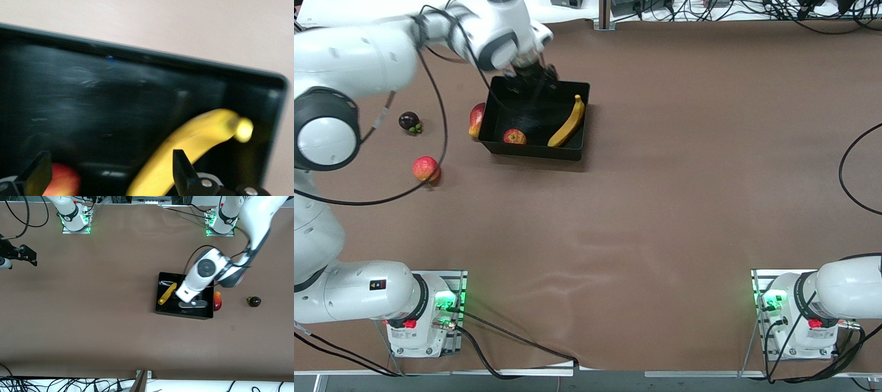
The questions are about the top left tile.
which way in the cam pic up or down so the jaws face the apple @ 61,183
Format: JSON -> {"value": "down"}
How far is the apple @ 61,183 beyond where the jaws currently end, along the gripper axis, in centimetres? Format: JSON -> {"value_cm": 7.4}
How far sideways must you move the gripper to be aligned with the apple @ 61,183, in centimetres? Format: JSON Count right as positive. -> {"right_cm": -6.8}
